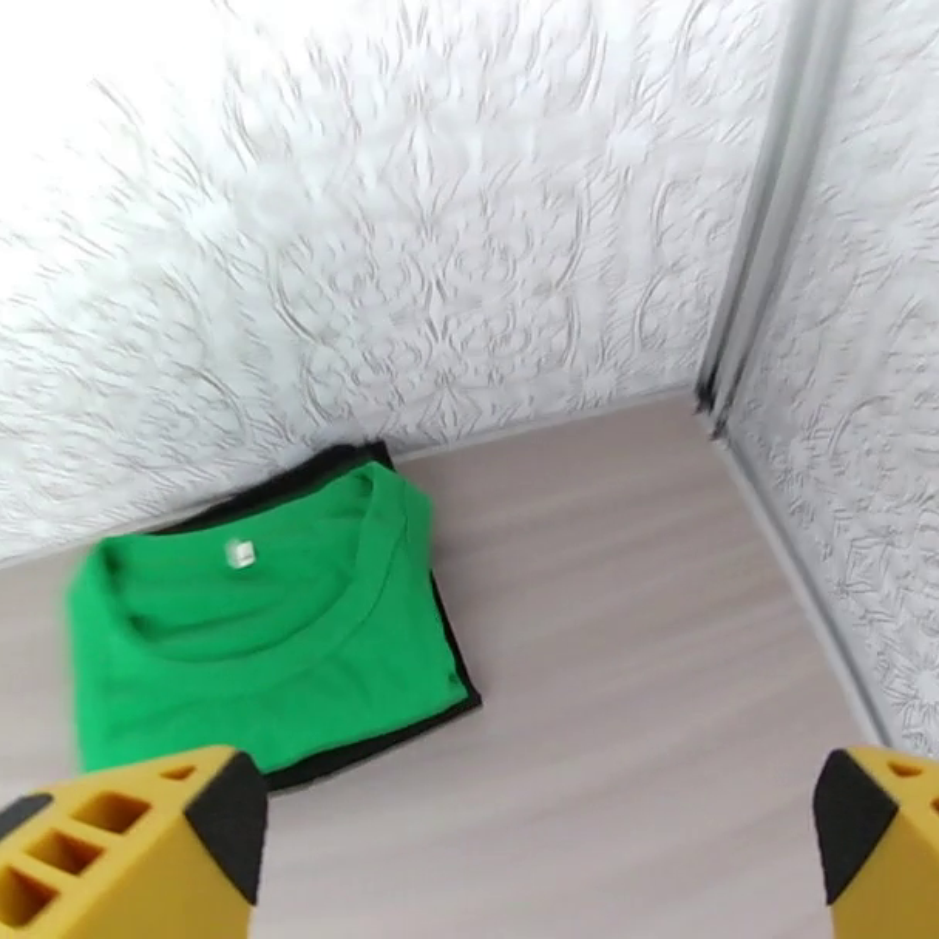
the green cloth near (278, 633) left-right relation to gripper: Left.
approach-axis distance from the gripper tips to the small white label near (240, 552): 9.4 inches.
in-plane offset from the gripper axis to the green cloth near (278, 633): Left by 5.9 inches; down by 5.6 inches.
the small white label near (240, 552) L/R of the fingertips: Left.
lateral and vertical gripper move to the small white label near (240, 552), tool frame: Left by 7.3 inches; down by 4.6 inches.
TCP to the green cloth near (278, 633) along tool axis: 7.7 inches.
